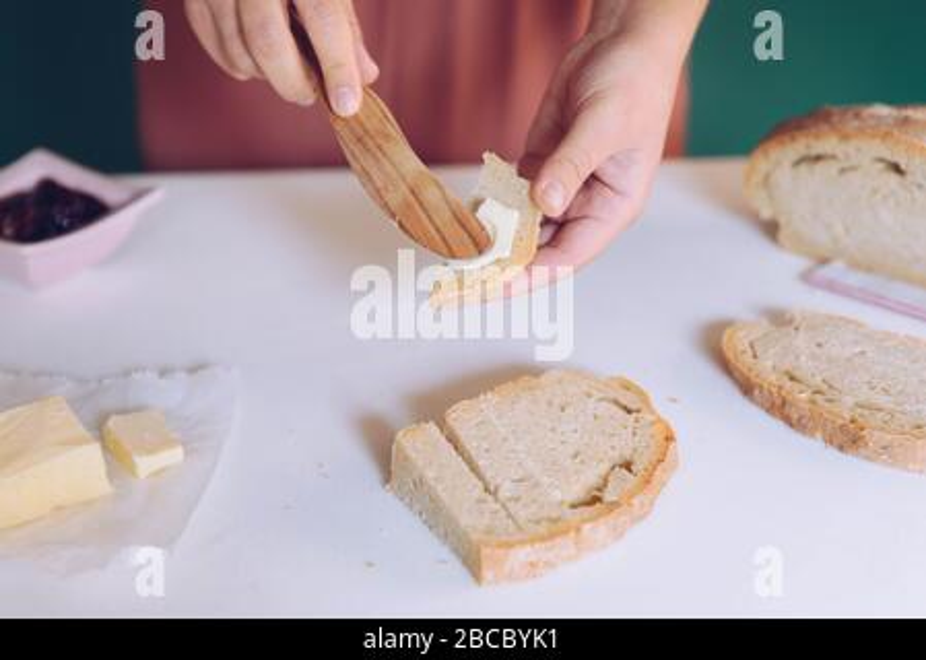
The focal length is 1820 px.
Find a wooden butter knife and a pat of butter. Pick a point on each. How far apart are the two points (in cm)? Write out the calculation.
Wooden butter knife: pixel (399, 174), depth ≈ 85.0 cm
Pat of butter: pixel (143, 442), depth ≈ 80.7 cm
Difference in the image plane ≈ 16.6 cm
Depth difference = 85.0 - 80.7 = 4.3 cm
Distance = √(difference in the image plane² + depth difference²) = √(16.6² + 4.3²) = 17.1 cm
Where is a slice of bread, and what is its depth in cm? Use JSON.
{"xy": [535, 471], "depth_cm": 79.9}
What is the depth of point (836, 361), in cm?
87.8
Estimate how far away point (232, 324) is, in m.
0.92
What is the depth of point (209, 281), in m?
0.96
